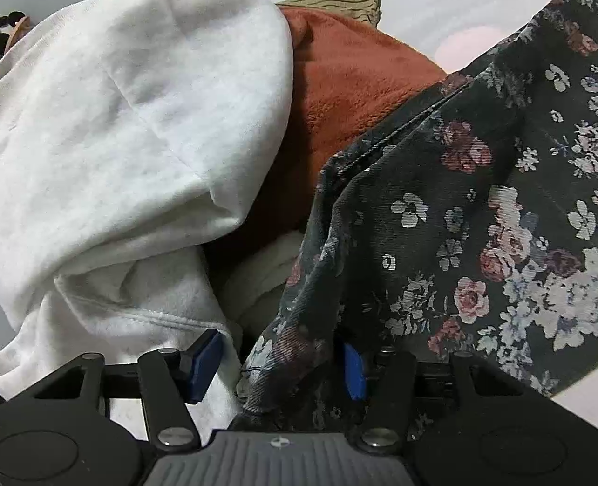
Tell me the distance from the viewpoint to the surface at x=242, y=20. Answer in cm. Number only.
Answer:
19.6
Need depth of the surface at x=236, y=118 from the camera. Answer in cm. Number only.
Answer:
16.7
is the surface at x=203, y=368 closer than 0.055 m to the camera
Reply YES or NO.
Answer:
NO.
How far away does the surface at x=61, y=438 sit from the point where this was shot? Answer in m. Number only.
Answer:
0.047
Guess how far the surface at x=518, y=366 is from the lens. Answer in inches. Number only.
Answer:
5.6
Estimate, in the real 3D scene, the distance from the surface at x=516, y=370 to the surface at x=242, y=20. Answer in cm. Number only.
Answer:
26.6
